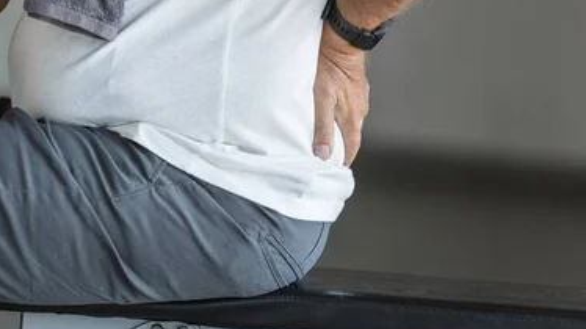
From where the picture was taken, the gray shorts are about 186 centimetres away.
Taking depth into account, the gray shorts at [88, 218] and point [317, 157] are 27 centimetres apart.
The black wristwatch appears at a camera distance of 191 centimetres.
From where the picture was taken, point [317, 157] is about 195 centimetres away.
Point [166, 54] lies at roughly 188 centimetres from the camera.
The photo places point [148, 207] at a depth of 187 centimetres.
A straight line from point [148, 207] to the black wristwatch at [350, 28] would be 29 centimetres long.
